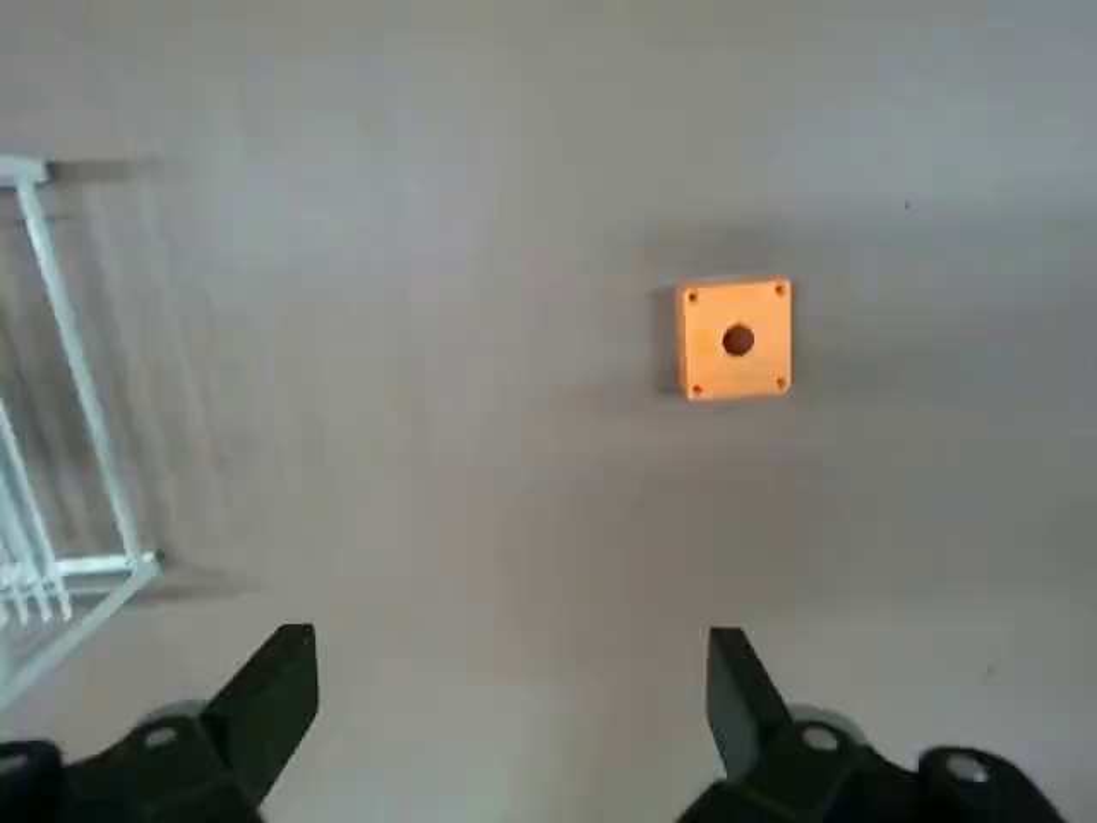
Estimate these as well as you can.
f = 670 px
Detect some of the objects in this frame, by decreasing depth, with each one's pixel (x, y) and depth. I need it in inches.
white wire rack: [53, 597]; 20.4 in
orange square box: [734, 336]; 18.2 in

